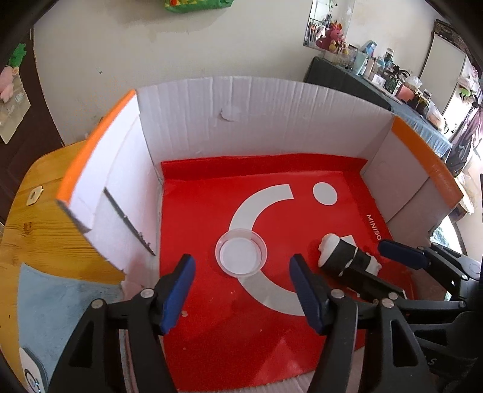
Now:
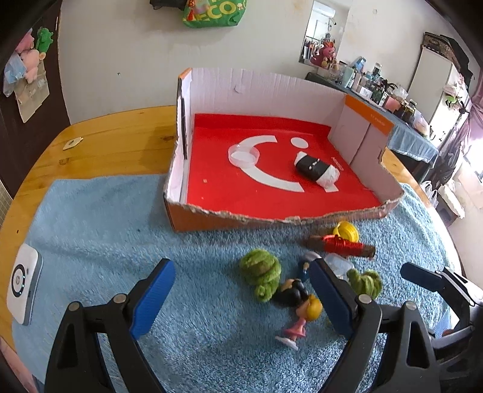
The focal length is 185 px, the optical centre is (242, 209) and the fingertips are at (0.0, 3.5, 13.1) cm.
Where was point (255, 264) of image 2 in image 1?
out of view
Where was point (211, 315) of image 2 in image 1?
out of view
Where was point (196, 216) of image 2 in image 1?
out of view
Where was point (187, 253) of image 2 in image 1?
out of view
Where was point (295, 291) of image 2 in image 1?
out of view
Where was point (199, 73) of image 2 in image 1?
[151, 96]
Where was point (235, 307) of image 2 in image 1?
out of view
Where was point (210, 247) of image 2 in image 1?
out of view
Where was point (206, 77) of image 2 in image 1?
[166, 102]
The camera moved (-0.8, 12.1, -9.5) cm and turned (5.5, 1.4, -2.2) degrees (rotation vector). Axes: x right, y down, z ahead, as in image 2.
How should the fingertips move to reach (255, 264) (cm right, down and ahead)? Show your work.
Same point in image 1: out of view, so can't triangulate
Depth ≈ 12.9 cm
Right of the camera = (x - centre x) · depth / focal length = (255 - 242) · 12.9 / 185 = 0.9 cm
Down from the camera = (y - centre y) · depth / focal length = (264 - 209) · 12.9 / 185 = 3.8 cm
From the fingertips = (right, down, depth) - fingertips = (0.9, 3.8, 12.9) - (0.0, 3.5, 13.1) = (0.9, 0.3, -0.2) cm
Is that point where the fingertips would close? yes
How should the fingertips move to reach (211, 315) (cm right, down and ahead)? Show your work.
Same point in image 1: out of view, so can't triangulate
Depth ≈ 12.5 cm
Right of the camera ≈ -2.4 cm
Down from the camera ≈ 8.1 cm
From the fingertips = (right, down, depth) - fingertips = (-2.4, 8.1, 12.5) - (0.0, 3.5, 13.1) = (-2.4, 4.6, -0.6) cm
Is that point where the fingertips would close? no
